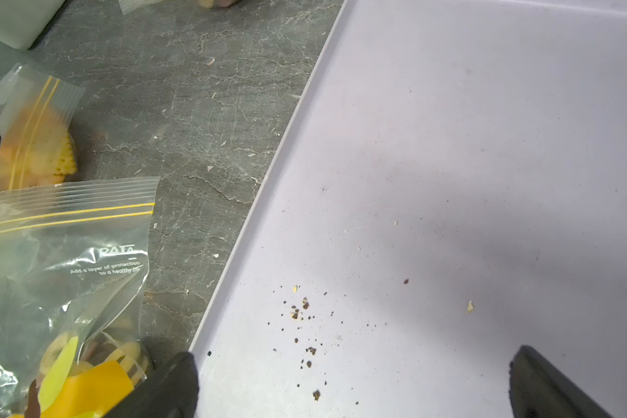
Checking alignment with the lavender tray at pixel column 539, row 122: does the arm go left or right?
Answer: Right
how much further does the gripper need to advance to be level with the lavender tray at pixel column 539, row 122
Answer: Around 159 mm
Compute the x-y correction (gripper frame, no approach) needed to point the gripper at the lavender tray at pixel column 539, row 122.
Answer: Right: 133 mm, up: 34 mm
